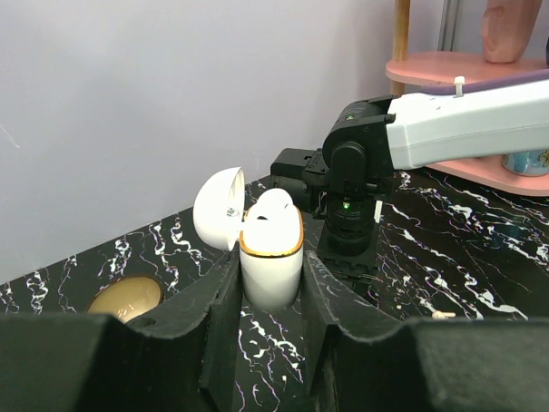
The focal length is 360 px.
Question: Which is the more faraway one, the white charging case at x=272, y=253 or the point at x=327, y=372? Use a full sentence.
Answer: From the camera's viewpoint, the farther of the white charging case at x=272, y=253 and the point at x=327, y=372 is the white charging case at x=272, y=253.

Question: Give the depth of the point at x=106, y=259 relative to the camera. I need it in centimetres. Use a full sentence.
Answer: The camera is separated from the point at x=106, y=259 by 67.2 cm.

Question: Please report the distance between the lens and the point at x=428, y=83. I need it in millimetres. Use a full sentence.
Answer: In camera coordinates, the point at x=428, y=83 has a depth of 667 mm.

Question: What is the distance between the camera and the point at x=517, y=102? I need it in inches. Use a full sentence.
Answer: From the viewpoint of this photo, the point at x=517, y=102 is 10.6 in away.

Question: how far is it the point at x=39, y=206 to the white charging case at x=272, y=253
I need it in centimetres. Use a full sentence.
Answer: Between the point at x=39, y=206 and the white charging case at x=272, y=253, the distance is 65.7 cm.

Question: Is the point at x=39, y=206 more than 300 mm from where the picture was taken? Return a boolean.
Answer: True

